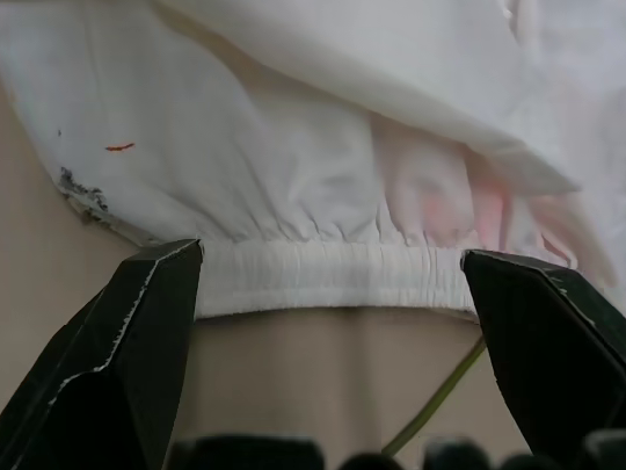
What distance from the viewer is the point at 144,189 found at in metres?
0.128

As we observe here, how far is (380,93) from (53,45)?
0.095m

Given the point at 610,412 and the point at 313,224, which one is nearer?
the point at 610,412

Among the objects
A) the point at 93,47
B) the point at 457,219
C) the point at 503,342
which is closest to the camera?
the point at 503,342

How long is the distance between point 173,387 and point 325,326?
0.091m

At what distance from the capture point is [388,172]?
17.1 cm

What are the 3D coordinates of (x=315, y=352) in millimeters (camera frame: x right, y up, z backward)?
(1, -40, -159)

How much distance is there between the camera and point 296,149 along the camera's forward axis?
0.489 feet

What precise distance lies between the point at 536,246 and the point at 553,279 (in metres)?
0.149

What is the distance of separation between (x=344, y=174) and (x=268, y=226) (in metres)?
0.033

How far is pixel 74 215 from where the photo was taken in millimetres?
130

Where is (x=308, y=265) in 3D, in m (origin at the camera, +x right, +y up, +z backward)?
(-0.001, -0.010, -0.153)

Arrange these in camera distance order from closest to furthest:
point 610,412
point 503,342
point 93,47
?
point 610,412 → point 503,342 → point 93,47

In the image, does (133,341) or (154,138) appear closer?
(133,341)

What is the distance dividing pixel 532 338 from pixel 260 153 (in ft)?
0.305

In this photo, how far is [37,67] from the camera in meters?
0.126

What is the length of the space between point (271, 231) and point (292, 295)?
0.071 feet

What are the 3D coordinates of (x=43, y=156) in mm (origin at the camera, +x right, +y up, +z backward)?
(-74, 22, -123)

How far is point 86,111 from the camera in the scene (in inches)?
5.03

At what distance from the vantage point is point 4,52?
0.406 ft

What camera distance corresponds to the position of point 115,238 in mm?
132

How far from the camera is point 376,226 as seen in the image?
0.172 meters
